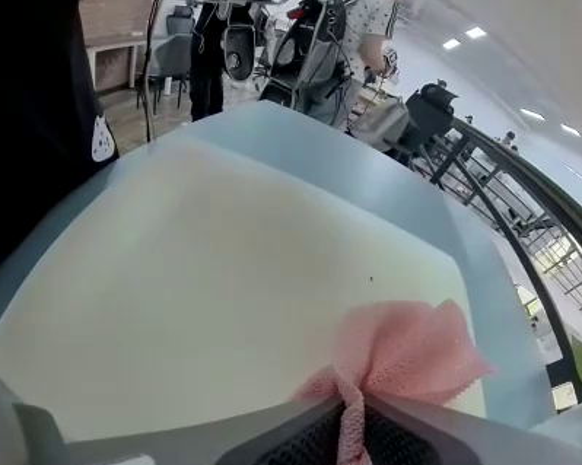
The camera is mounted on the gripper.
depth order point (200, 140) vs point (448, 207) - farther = point (448, 207)
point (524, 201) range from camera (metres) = 2.322
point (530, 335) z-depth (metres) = 0.236
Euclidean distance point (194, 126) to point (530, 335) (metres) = 0.786
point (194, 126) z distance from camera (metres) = 0.422
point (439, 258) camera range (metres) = 0.206
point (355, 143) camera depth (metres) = 0.622
